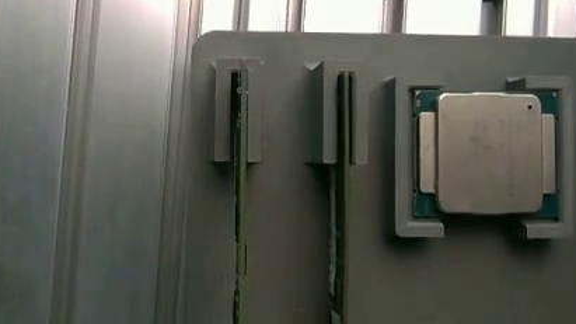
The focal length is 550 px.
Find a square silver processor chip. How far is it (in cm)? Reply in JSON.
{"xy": [489, 174], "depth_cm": 19.3}
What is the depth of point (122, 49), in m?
0.22
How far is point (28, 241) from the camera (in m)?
0.21
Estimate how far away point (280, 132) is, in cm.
20.7
